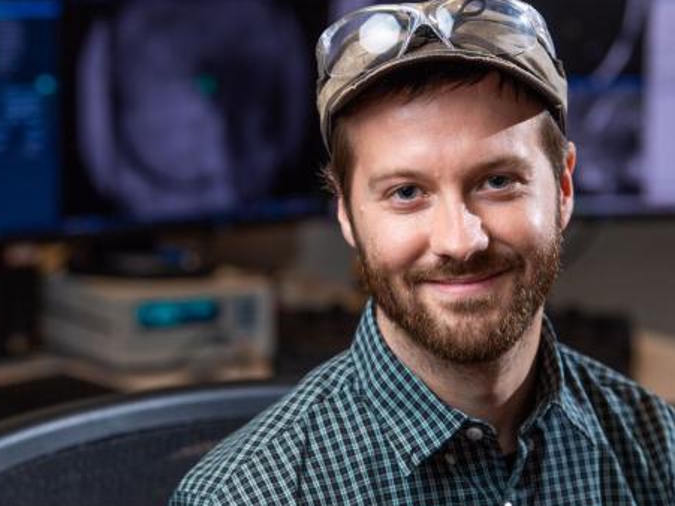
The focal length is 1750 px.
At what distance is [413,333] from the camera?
127cm

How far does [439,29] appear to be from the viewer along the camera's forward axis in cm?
124

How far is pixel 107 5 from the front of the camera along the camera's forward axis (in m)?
2.61

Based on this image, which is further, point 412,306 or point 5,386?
point 5,386

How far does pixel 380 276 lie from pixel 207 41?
4.85ft

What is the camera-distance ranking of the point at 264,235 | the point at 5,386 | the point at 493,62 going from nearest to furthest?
the point at 493,62 < the point at 5,386 < the point at 264,235

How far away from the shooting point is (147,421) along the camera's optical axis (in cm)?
144

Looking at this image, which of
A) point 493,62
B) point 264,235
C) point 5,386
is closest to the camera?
point 493,62

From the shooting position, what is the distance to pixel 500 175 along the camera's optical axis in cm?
125

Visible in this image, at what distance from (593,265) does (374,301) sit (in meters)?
2.03

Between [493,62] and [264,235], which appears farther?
[264,235]

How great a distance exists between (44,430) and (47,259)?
1.52 metres

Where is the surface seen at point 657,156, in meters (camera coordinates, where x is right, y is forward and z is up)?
(0.52, 2.86, 0.16)

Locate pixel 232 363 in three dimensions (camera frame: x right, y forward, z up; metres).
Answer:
(-0.16, 2.65, -0.17)

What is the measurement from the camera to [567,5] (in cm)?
279

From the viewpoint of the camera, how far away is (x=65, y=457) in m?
1.38

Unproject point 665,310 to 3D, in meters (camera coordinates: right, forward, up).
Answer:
(0.63, 3.37, -0.11)

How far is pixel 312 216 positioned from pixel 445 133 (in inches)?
63.4

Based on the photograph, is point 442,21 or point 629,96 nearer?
point 442,21

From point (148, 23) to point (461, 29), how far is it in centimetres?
145

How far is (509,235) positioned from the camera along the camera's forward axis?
1251 mm

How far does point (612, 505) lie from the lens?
4.50 feet

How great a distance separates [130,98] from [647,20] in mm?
843
